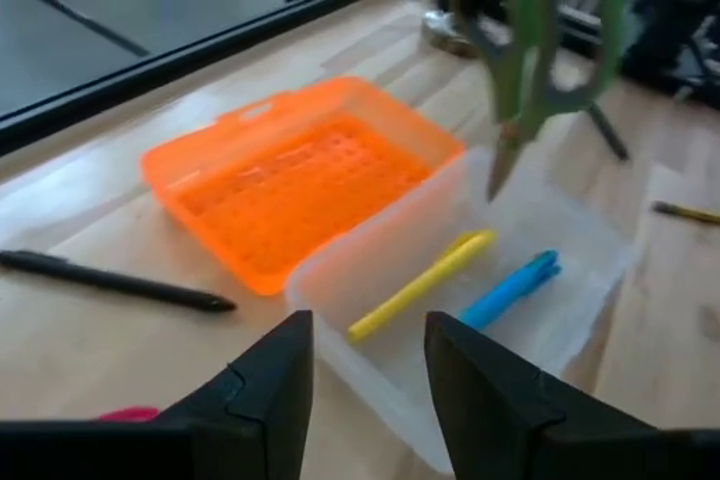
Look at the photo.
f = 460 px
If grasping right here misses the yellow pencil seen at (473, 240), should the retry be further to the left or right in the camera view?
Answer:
right
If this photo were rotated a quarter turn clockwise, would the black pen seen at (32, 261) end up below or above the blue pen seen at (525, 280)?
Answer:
above
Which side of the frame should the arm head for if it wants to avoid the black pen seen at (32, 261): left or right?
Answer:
right
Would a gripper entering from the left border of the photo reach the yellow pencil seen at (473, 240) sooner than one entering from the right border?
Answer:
no
